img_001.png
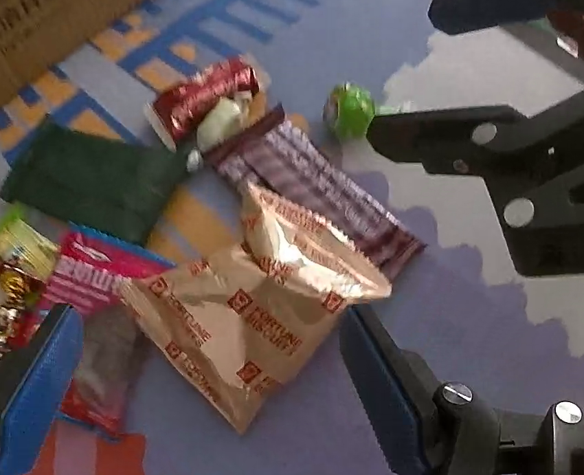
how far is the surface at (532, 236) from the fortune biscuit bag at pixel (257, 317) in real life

about 3.4 in

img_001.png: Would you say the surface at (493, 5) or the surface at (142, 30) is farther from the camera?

the surface at (142, 30)

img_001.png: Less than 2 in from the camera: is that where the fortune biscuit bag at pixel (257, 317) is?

nope

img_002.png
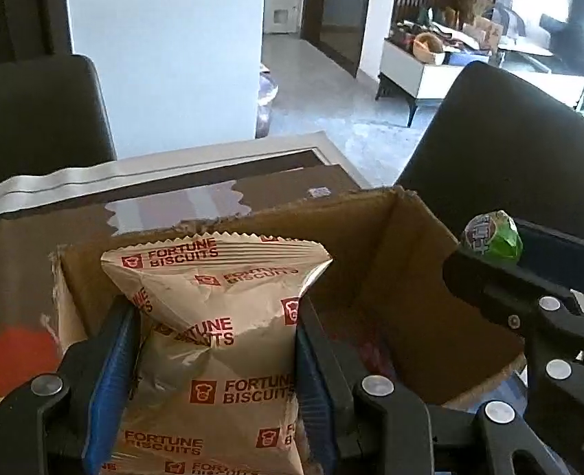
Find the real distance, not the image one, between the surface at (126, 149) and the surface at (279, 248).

about 53.1 in

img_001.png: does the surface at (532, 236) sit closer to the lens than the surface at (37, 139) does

yep

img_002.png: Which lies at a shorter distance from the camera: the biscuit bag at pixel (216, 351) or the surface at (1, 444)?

the surface at (1, 444)

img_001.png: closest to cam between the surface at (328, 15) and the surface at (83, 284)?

the surface at (83, 284)

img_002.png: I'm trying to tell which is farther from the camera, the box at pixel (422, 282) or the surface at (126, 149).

the surface at (126, 149)

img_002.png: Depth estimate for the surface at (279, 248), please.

about 5.1 in

